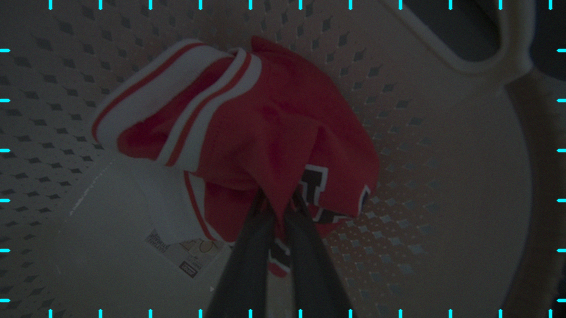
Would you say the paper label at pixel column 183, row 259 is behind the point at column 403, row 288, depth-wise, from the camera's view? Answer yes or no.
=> yes
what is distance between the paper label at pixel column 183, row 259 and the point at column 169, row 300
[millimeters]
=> I get 38 millimetres.
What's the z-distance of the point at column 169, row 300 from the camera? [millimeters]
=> It's roughly 186 millimetres from the lens.
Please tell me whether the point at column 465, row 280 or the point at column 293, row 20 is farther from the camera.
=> the point at column 293, row 20
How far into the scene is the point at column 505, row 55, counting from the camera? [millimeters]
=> Roughly 77 millimetres from the viewpoint.
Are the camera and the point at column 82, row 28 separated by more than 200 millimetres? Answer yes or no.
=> no
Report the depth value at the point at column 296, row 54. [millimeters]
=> Approximately 140 millimetres.
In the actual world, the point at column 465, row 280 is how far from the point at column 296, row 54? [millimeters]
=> ~149 millimetres
